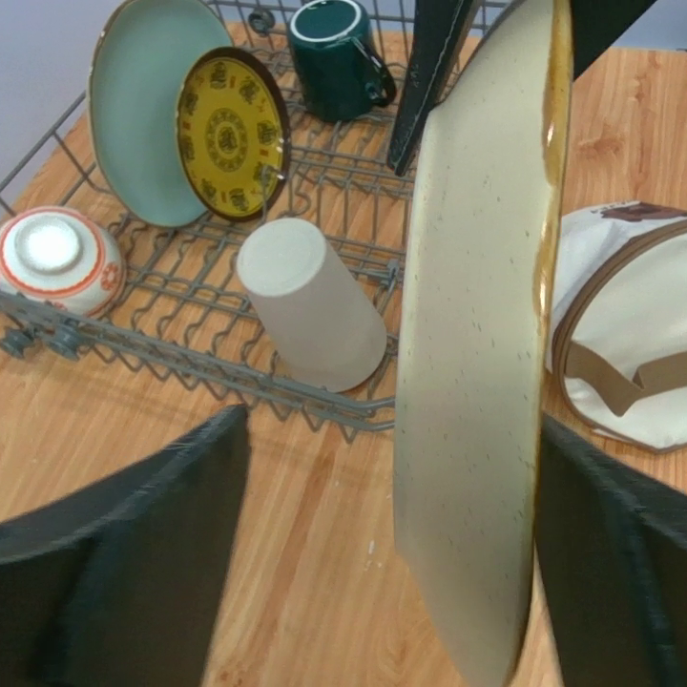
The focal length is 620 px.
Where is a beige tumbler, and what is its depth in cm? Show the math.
Position in the image: (322, 321)
Edge pixels: (266, 328), (355, 280)
Apparent size = sqrt((355 - 266)**2 + (328 - 280)**2) = 101 px
Real size ~ 6.9 cm
Distance from the camera = focal length * real size / apparent size = 620 * 6.9 / 101 = 42.4 cm
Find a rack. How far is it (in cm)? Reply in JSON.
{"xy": [176, 322], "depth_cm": 55.2}
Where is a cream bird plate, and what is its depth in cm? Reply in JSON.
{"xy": [490, 160], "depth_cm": 11.5}
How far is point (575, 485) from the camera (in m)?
0.106
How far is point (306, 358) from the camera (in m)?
0.445
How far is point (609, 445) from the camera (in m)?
0.449
